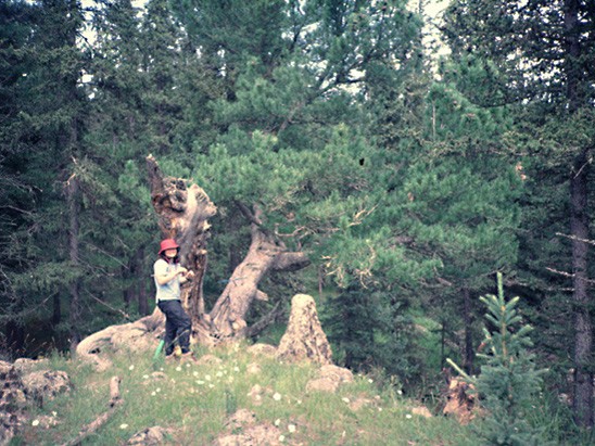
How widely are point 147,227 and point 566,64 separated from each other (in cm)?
1398

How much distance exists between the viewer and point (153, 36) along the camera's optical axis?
18.6 meters

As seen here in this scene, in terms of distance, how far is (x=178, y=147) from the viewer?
57.8ft

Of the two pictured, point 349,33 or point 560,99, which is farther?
point 349,33

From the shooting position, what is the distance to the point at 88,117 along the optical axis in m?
17.2

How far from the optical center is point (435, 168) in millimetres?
13039

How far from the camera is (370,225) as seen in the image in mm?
13666

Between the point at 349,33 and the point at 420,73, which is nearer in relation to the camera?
the point at 349,33

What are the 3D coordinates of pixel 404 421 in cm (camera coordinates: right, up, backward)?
(156, -290, -722)

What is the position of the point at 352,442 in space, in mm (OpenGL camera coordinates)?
(708, -2831, -6388)

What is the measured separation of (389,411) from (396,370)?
10.8m

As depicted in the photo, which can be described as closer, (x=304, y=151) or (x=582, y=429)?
(x=582, y=429)

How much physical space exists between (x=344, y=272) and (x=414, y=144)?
404cm

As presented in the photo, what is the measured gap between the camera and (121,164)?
1865 cm

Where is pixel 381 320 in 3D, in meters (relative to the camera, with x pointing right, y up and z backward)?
(2.97, -3.44, -17.43)

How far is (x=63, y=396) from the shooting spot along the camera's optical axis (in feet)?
24.1

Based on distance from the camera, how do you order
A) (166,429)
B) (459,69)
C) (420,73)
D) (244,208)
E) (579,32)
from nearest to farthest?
(166,429)
(579,32)
(459,69)
(244,208)
(420,73)

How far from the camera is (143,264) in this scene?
21.2m

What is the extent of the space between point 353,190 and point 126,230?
27.6ft

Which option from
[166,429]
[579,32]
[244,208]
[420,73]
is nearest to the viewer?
[166,429]

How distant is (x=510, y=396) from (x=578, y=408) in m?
7.18

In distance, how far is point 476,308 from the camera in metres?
18.3

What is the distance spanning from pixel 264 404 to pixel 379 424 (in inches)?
66.5
